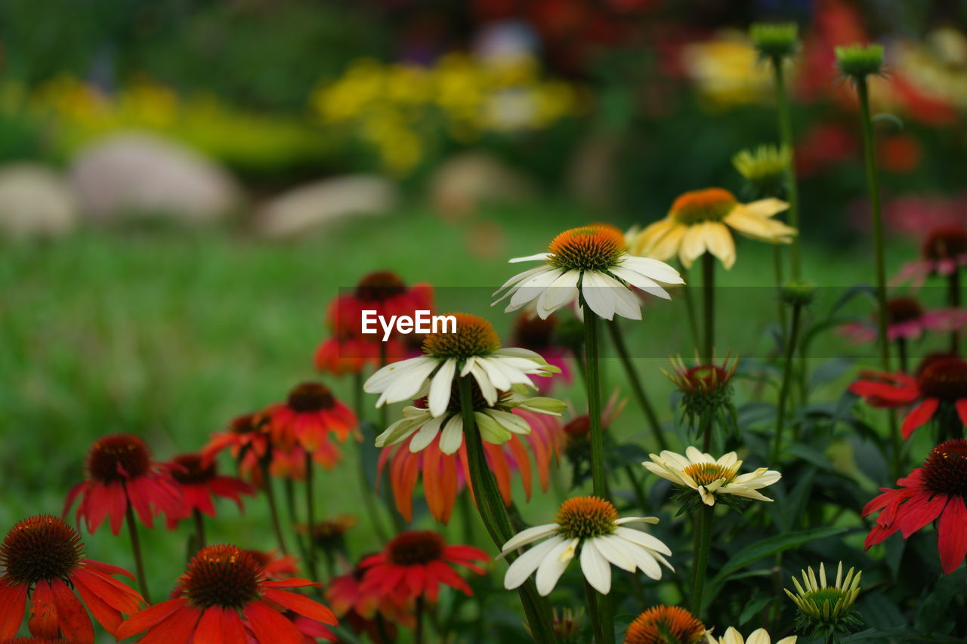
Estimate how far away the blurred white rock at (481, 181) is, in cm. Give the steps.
Endpoints: (432, 206), (527, 178)
True size ≈ 18.7 cm
Size in the image = √((527 - 432)² + (206 - 178)²) = 99 px
Focal length ≈ 2550 px
Depth = focal length × true size / size in the image = 2550 × 18.7 / 99 = 481.7 cm
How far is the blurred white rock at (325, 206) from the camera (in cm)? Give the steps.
Endpoints: (255, 222), (394, 187)
True size ≈ 26.4 cm
Size in the image = √((394 - 255)² + (222 - 187)²) = 143 px
Depth = focal length × true size / size in the image = 2550 × 26.4 / 143 = 470.8 cm
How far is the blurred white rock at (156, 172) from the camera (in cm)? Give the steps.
Endpoints: (70, 176), (235, 181)
True size ≈ 28.8 cm
Size in the image = √((235 - 70)² + (181 - 176)²) = 165 px
Depth = focal length × true size / size in the image = 2550 × 28.8 / 165 = 445.1 cm
